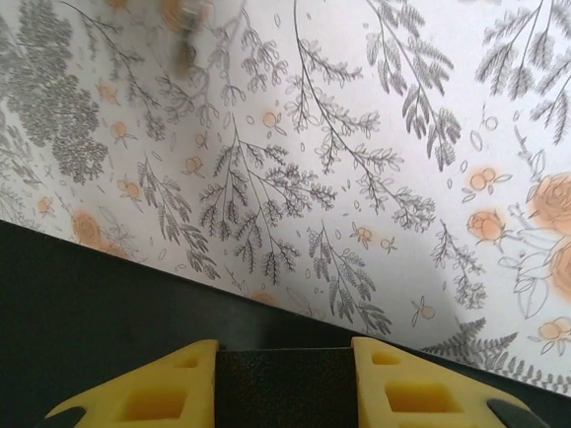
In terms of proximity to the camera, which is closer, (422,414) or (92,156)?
(422,414)

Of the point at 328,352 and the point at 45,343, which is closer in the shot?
the point at 328,352

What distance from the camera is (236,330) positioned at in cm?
11.1

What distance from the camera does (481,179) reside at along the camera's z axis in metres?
0.217

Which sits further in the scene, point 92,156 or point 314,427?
point 92,156

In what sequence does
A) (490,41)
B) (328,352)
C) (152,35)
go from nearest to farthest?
(328,352) < (490,41) < (152,35)

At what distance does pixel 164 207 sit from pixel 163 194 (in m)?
0.010

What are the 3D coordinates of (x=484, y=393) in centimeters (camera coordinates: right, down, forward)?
(3.4, 3.1, 6.6)

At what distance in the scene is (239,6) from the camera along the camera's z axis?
24.0cm

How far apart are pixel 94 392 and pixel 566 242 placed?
0.237 m

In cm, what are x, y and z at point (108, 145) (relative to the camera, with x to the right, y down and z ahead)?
(-14.0, -5.4, 30.0)

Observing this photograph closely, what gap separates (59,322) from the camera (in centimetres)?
11.4

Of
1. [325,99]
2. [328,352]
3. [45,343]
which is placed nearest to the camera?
[328,352]

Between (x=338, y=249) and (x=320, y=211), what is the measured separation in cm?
2.9

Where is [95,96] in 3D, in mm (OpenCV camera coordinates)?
(-147, -91, 293)

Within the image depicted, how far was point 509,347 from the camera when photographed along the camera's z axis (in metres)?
0.234

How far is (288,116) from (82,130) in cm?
17.6

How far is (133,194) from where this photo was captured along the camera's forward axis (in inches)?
11.96

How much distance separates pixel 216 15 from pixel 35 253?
0.189m

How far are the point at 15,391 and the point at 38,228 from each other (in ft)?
0.965

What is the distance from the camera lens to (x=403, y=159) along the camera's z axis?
0.229 metres

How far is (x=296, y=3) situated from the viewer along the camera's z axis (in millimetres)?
228

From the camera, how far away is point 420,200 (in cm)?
23.1
